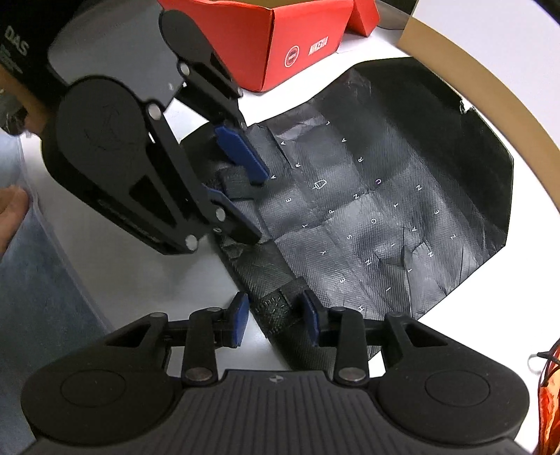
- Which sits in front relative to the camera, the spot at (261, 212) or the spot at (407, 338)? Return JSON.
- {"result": "spot at (407, 338)"}
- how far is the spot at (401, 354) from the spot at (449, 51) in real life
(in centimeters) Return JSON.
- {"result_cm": 58}
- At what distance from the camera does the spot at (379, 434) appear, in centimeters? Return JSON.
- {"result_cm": 4}
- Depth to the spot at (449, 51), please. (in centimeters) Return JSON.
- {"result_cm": 33}
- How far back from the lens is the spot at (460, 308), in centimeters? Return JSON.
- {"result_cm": 20}
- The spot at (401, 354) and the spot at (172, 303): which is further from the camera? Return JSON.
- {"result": "spot at (172, 303)"}
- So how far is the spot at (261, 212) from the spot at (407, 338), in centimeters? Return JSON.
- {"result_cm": 15}
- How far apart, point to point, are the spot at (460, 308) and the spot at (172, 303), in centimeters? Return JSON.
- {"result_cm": 26}
